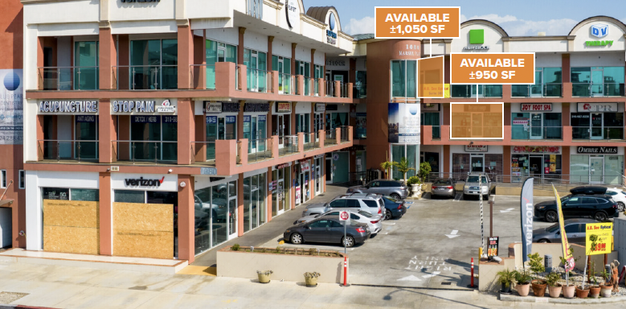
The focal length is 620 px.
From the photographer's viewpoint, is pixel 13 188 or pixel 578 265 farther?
pixel 13 188

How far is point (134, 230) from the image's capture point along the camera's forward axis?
90.0 ft

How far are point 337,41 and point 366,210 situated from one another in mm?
15026

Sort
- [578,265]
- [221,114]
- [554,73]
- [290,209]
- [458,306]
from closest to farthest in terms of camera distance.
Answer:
1. [458,306]
2. [578,265]
3. [221,114]
4. [290,209]
5. [554,73]

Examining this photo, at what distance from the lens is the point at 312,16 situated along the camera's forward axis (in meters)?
40.8

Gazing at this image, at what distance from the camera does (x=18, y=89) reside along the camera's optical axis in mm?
30058

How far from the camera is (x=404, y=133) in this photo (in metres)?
46.7

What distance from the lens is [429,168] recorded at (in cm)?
4705

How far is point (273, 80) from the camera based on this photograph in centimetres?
3244

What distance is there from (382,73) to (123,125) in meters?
23.9

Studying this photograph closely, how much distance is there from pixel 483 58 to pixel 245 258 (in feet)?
90.6

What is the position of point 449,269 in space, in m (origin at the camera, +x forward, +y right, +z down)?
(25.24, 5.55, 4.65)

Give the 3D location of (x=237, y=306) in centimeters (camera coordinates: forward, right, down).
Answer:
(2136, -257, 517)

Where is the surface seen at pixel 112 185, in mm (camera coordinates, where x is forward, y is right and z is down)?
(27661, -8839, 1364)

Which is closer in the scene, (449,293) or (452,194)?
(449,293)

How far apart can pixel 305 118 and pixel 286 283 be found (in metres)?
19.8

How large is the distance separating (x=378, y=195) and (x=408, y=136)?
508 inches

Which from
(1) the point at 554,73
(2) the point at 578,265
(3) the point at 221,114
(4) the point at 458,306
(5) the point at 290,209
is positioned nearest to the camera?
(4) the point at 458,306

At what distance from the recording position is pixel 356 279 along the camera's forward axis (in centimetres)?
2404

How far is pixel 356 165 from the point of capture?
51005 millimetres

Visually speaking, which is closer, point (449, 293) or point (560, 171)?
point (449, 293)

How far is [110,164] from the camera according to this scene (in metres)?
27.5

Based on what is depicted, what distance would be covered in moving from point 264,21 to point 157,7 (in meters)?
5.33
